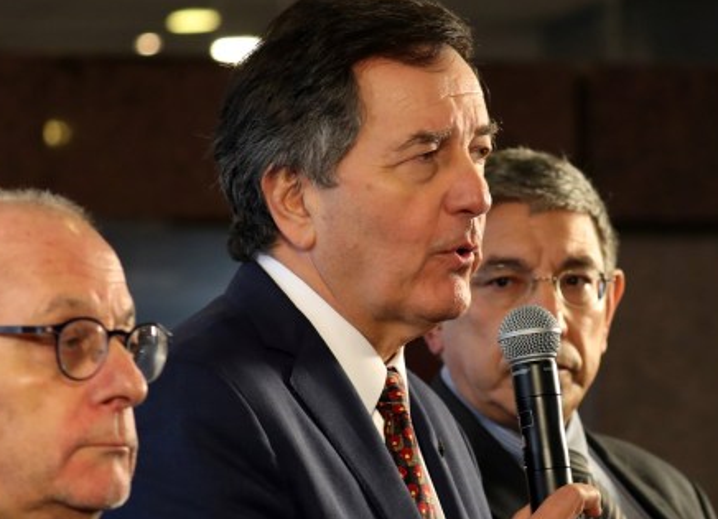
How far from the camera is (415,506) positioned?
2.41m

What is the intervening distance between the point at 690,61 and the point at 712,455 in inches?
53.2

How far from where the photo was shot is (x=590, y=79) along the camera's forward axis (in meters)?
6.19

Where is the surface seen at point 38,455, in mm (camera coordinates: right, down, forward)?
(-322, 197, 1838)

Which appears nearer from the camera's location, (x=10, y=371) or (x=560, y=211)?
(x=10, y=371)

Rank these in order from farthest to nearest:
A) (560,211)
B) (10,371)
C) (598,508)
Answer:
(560,211), (598,508), (10,371)

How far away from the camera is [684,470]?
6.25 meters

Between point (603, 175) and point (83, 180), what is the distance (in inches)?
67.9

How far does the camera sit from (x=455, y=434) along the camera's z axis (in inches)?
107

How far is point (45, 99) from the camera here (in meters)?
5.66

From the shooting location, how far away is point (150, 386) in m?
2.33

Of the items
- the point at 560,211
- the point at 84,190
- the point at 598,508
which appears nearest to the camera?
the point at 598,508

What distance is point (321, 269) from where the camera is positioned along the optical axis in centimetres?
252

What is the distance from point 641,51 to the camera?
20.8 feet

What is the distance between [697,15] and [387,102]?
13.4 ft

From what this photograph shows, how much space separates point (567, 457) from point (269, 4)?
3795 mm

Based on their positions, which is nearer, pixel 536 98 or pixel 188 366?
pixel 188 366

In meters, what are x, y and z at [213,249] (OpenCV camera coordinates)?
(-0.46, -0.03, 5.81)

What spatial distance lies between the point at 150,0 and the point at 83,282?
4.04 m

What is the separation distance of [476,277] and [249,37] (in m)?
3.06

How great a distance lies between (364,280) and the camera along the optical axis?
2485mm

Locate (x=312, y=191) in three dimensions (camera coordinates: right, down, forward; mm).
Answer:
(-65, -93, 2529)

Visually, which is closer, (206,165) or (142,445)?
(142,445)
